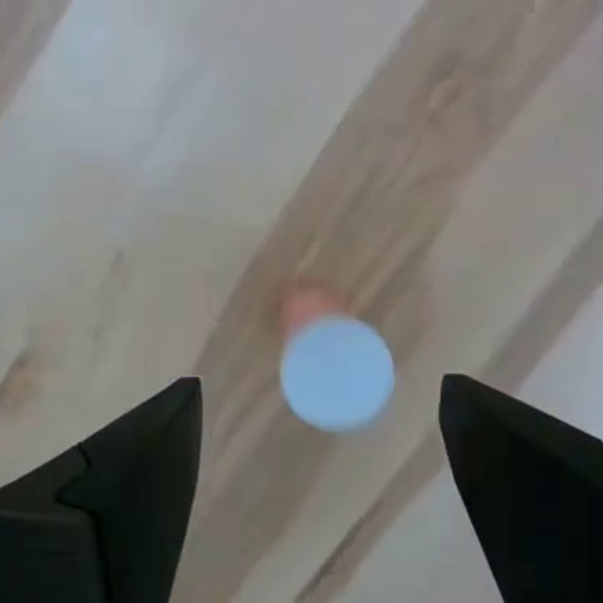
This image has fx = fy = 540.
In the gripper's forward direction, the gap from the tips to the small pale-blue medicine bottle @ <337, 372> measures 0.7in.
